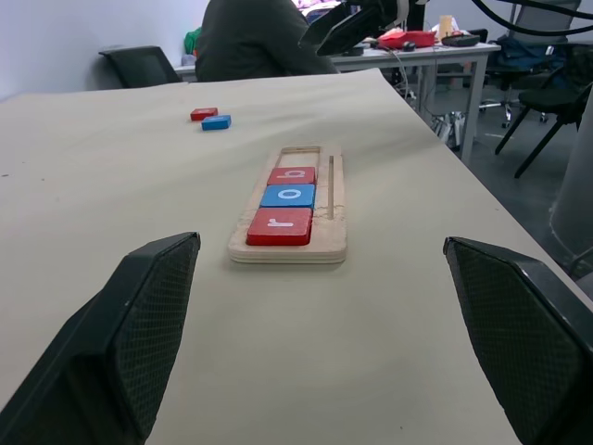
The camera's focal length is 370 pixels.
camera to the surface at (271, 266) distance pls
about 18.5 centimetres
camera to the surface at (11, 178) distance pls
about 33.1 centimetres
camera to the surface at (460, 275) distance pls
about 9.5 centimetres
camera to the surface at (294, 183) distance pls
about 24.4 centimetres
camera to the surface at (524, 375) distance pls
about 6.9 centimetres
